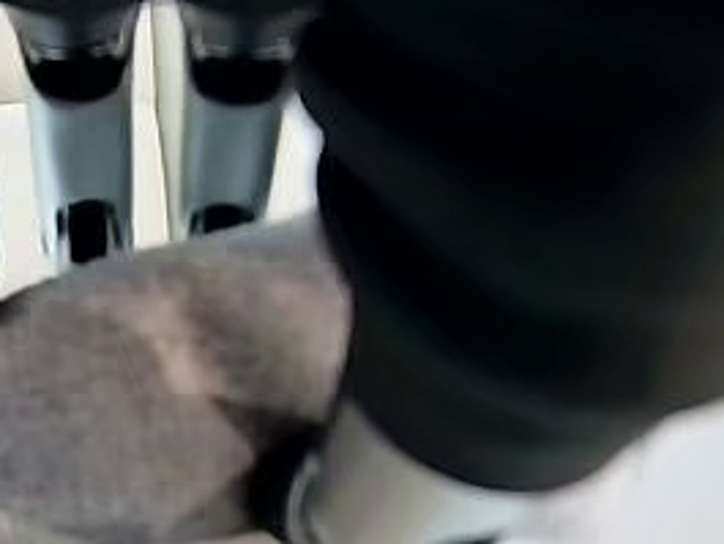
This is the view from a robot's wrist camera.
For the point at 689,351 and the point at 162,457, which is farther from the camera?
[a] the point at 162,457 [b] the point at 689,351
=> [a]
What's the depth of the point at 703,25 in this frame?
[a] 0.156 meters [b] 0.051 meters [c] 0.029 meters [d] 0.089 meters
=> [b]
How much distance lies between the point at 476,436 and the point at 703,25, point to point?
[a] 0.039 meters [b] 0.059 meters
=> [a]
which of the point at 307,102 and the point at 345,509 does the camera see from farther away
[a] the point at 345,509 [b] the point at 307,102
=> [a]
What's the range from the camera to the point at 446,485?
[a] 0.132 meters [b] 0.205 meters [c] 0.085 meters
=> [c]
